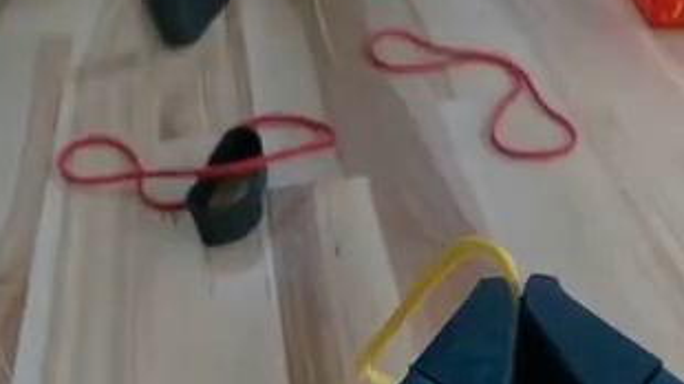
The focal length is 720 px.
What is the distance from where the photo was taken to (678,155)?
0.32 m

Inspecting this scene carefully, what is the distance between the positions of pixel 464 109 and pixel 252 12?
0.14 m

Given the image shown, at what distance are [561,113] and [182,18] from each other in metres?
0.28

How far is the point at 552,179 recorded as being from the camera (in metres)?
0.32

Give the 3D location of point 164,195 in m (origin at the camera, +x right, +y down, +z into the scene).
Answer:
(-0.072, 0.001, 0.314)

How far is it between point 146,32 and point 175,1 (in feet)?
1.07

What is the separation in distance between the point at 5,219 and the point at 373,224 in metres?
0.14

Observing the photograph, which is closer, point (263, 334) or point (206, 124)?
point (263, 334)

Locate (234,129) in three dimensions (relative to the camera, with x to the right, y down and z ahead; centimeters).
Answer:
(-4.4, -2.7, 31.6)

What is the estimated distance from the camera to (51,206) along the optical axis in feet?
1.02

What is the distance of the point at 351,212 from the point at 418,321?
0.201 feet

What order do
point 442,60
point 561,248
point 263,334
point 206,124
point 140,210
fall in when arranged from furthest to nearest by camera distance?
point 442,60, point 206,124, point 140,210, point 561,248, point 263,334

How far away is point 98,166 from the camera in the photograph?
0.33m

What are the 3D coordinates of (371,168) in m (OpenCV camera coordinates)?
(0.014, -0.010, 0.322)

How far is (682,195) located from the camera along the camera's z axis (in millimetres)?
305

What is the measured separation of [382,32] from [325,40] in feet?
0.11

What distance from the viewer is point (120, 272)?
28.4 cm

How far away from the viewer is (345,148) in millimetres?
333

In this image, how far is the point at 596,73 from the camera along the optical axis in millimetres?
372

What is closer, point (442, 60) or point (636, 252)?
point (636, 252)

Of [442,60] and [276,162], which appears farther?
[442,60]

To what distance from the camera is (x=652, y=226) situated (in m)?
0.29

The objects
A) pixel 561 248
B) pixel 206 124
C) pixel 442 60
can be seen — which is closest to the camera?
pixel 561 248
